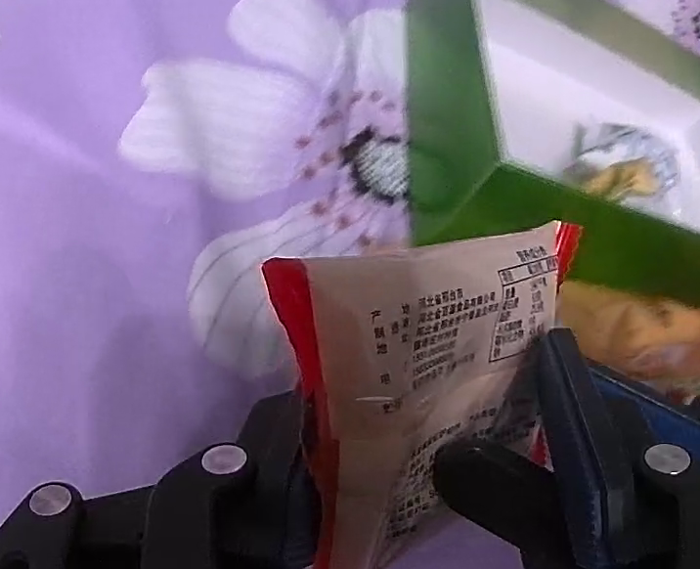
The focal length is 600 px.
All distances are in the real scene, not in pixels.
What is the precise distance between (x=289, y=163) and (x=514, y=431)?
0.16 metres

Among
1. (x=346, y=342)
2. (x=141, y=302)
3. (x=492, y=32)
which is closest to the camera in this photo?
(x=346, y=342)

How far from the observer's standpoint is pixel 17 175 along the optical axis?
19.1cm

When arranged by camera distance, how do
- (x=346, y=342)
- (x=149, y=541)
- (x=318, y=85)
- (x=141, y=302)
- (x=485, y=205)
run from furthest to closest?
(x=318, y=85) > (x=485, y=205) > (x=141, y=302) > (x=346, y=342) > (x=149, y=541)

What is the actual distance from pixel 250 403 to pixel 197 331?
29 mm

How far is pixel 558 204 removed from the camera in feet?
0.72

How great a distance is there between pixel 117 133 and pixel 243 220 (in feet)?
0.20

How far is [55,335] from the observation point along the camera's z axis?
174 mm

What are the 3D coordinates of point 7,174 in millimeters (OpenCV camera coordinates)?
(-125, -34, 189)

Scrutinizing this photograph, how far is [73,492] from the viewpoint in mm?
82

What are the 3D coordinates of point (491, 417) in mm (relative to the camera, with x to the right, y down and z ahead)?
(27, 27, 117)

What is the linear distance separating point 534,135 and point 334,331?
0.953ft

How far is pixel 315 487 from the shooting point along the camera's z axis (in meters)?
0.10

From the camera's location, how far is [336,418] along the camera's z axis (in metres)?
0.10

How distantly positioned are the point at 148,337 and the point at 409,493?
111mm

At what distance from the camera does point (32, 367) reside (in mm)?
166

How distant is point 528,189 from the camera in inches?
8.34

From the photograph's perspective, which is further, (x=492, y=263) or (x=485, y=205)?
(x=485, y=205)

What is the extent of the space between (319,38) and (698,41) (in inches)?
19.45

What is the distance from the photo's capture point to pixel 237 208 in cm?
22.8

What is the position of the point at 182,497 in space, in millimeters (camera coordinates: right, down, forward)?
(-24, 31, 81)

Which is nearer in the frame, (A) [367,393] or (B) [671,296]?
(A) [367,393]

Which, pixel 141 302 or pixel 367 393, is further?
pixel 141 302
